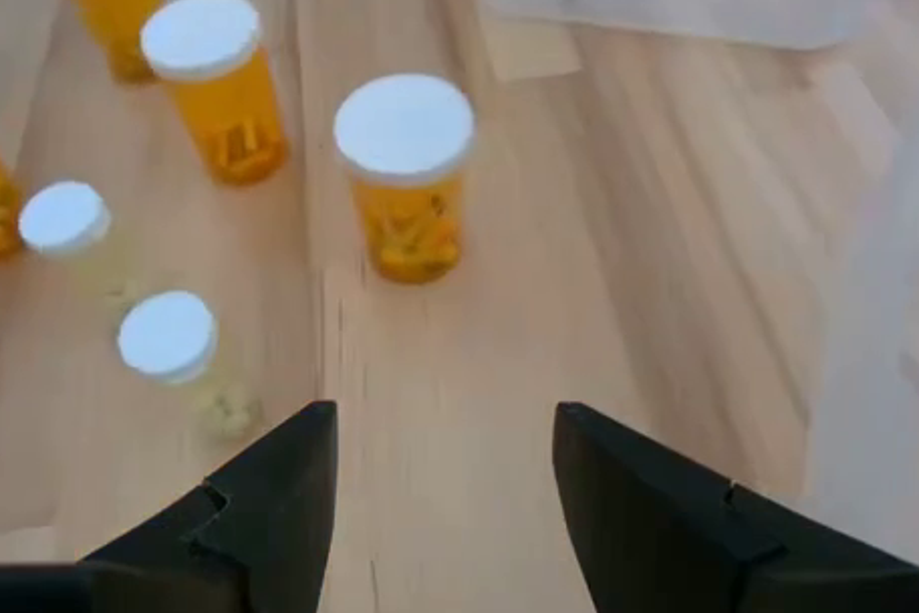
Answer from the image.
[request] You're looking through the wrist camera. How would you move to aim straight at the round white cap near (202, 31)? Use a full sentence.
[reply] Move the gripper 8.4 centimeters to the left and 6.9 centimeters up.
[request] how far to strafe and how far to raise or lower to aim at the white-capped amber bottle near (404, 119)
Tell me briefly.
[reply] Roughly 0.9 centimeters to the left and 4.0 centimeters up.
[request] Determine the left-right offset of the small white-capped bottle near (71, 232) from the fingertips. Reply in plain English.
[reply] For the small white-capped bottle near (71, 232): 11.4 centimeters to the left.
[request] Vertical offset of the small white-capped bottle near (71, 232) w.r.t. gripper axis, tool frame. Tell me briefly.
[reply] Target offset 0.8 centimeters up.
[request] Looking at this photo, what's the depth of the white-capped amber bottle near (404, 119)? Tell me briefly.
[reply] The depth is 21.1 centimeters.
